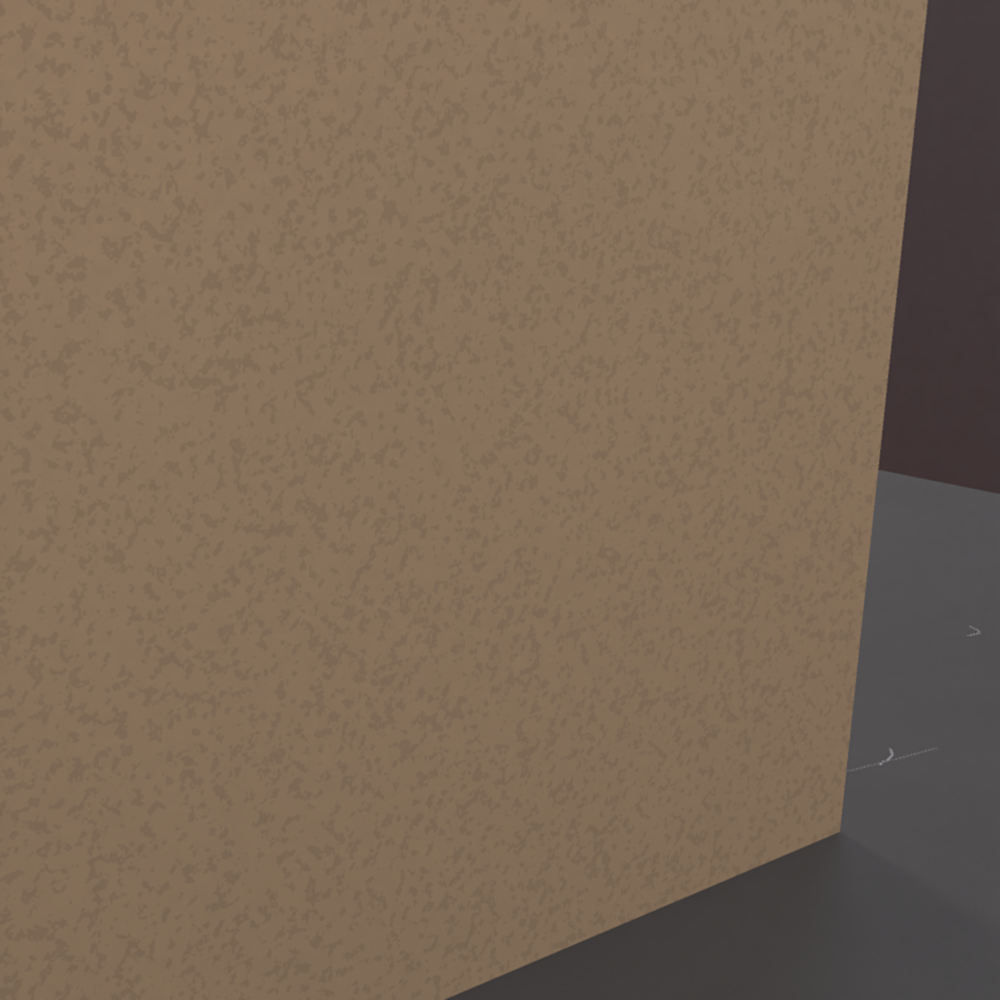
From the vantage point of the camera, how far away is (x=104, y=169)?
246 mm

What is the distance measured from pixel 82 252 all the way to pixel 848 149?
0.429 ft

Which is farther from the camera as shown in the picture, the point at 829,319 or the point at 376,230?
the point at 829,319

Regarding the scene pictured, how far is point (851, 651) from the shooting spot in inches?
14.42

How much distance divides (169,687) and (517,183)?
0.256 ft

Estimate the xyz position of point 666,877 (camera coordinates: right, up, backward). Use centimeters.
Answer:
(2.6, -5.9, -34.9)

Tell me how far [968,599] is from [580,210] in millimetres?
218

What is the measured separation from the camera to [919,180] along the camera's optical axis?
8.240 feet

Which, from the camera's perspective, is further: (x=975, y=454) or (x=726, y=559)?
(x=975, y=454)

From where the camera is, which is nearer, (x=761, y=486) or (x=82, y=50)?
(x=82, y=50)

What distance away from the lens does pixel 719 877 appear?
14.12 inches

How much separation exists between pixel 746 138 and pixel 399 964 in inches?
4.94

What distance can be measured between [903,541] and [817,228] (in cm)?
20.1

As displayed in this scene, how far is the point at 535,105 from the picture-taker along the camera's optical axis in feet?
0.941

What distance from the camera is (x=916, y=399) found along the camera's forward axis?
8.466 ft

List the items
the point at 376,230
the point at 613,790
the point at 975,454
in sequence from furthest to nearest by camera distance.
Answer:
the point at 975,454
the point at 613,790
the point at 376,230

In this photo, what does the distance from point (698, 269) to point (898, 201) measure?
44 millimetres

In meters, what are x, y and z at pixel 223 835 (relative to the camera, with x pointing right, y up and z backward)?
(-0.035, -0.043, -0.285)

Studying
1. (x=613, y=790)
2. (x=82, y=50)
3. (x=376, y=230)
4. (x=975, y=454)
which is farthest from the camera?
(x=975, y=454)

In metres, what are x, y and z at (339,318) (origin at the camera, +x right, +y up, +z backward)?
(-0.020, 0.022, -0.275)

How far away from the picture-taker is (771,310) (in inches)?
12.96

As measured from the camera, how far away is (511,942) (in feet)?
1.077

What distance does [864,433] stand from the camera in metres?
0.353
